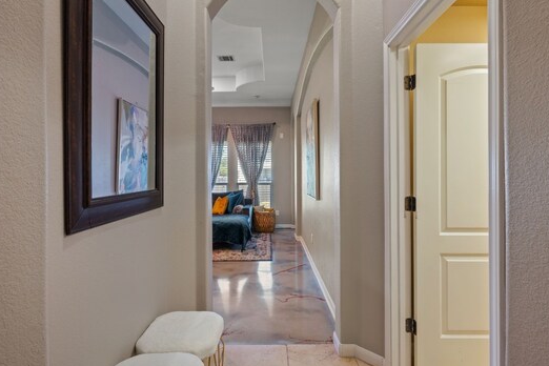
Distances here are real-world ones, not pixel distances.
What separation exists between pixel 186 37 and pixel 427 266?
6.57ft

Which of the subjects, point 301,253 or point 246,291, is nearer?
point 246,291

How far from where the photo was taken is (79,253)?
1055 millimetres

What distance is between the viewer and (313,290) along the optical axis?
3567 mm

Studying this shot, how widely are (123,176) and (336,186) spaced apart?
4.48ft

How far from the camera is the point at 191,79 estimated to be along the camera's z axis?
2.01 metres

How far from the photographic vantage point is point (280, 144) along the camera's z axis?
7.63 m

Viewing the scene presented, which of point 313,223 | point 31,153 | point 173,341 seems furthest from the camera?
point 313,223

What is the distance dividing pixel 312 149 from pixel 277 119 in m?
3.63

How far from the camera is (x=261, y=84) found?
238 inches

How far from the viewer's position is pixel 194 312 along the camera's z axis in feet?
5.85

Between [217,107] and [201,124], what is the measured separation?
576 cm

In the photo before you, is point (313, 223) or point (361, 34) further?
point (313, 223)

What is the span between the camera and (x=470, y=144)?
1.85m

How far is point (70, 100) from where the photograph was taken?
3.16ft

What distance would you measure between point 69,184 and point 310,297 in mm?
2849

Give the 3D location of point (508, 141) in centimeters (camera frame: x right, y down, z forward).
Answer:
(67, -12, 93)

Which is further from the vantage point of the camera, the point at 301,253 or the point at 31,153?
the point at 301,253

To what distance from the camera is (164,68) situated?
1.84 meters

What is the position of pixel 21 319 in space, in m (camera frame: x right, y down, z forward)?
(-0.63, 0.34, 0.82)

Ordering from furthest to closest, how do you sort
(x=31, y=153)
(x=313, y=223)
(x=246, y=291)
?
(x=313, y=223)
(x=246, y=291)
(x=31, y=153)

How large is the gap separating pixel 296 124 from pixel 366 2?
4.64 m

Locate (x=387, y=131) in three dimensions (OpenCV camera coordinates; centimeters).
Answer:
(67, -30, 192)
